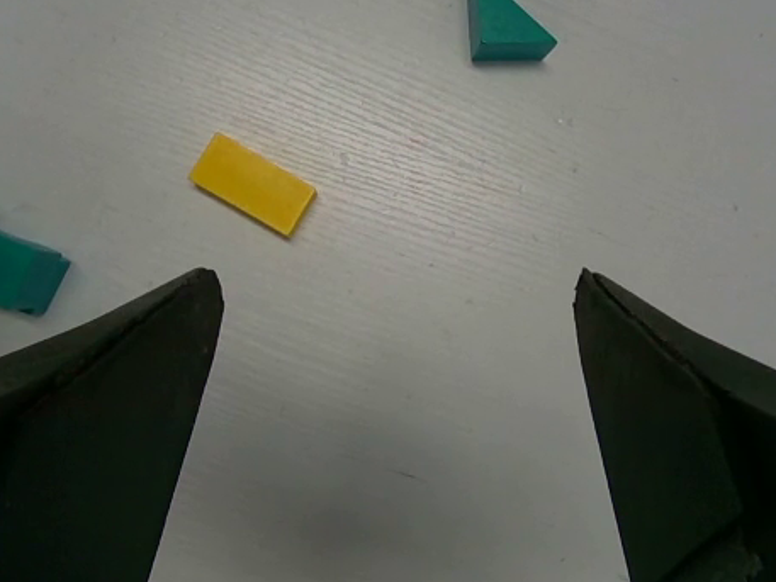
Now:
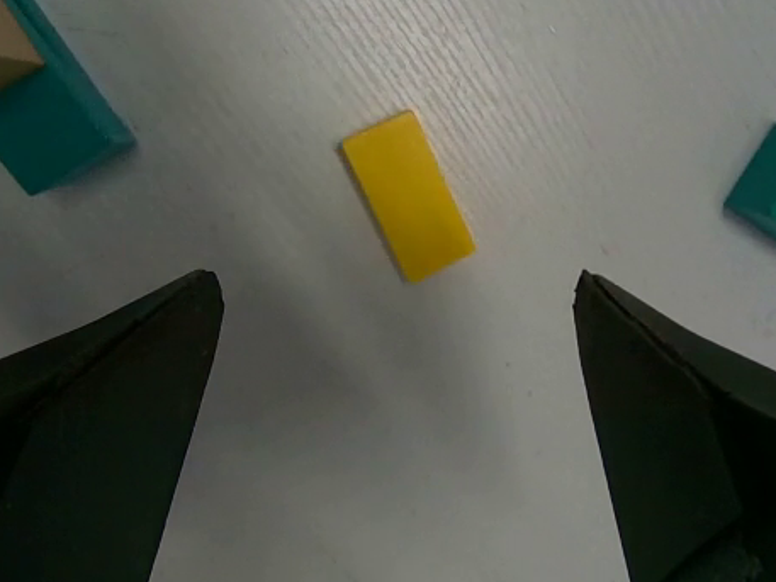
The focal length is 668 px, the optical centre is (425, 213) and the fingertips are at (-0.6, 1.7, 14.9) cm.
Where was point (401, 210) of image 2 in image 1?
[253, 196]
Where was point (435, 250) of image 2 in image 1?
[292, 208]
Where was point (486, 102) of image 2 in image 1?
[269, 101]
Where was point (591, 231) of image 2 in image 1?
[396, 135]
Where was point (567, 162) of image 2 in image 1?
[347, 102]
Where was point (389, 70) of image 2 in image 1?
[196, 121]
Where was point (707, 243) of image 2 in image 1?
[483, 91]
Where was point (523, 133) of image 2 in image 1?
[306, 103]
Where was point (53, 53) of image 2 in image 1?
out of view
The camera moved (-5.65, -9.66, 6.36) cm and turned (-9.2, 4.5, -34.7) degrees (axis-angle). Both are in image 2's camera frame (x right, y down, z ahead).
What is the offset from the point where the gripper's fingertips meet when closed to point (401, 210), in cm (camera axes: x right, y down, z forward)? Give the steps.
In image 1: (253, 196)
Lens distortion: small
Corrected for the turn = (253, 196) rotated by (9.2, -4.5, 34.7) degrees = (268, -25)
Disparity in y = -25 − 210 = -235 px
Pixels from centre = -25 − 213 = -238 px
Depth = (focal length × move down − pixels from centre × move ahead) / disparity = (668 × (-9.66) − (-238) × 6.36) / (-235) = (-6452.88 − (-1513.68)) / (-235) = -4939.2 / (-235) = 21.0 cm
Right of the camera = (x − centre x) × depth / focal length = (401 − 425) × 21.0 / 668 = -0.8 cm
Down from the camera = (y − centre y) × depth / focal length = (210 − 213) × 21.0 / 668 = -0.1 cm
Offset = (right, down, depth) − fingertips = (-0.8, -0.1, 21.0) − (-0.6, 1.7, 14.9) = (-0.2, -1.8, 6.1) cm
Would closing now pinch that exact spot? no
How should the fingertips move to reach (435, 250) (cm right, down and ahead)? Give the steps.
In image 1: (292, 208)
Lens distortion: small
Corrected for the turn = (292, 208) rotated by (9.2, -4.5, 34.7) degrees = (296, 11)
Disparity in y = 11 − 250 = -239 px
Pixels from centre = 11 − 213 = -202 px
Depth = (focal length × move down − pixels from centre × move ahead) / disparity = (668 × (-9.66) − (-202) × 6.36) / (-239) = (-6452.88 − (-1284.72)) / (-239) = -5168.16 / (-239) = 21.6 cm
Right of the camera = (x − centre x) × depth / focal length = (435 − 425) × 21.6 / 668 = 0.3 cm
Down from the camera = (y − centre y) × depth / focal length = (250 − 213) × 21.6 / 668 = 1.2 cm
Offset = (right, down, depth) − fingertips = (0.3, 1.2, 21.6) − (-0.6, 1.7, 14.9) = (0.9, -0.5, 6.7) cm
Would closing now pinch that exact spot? no
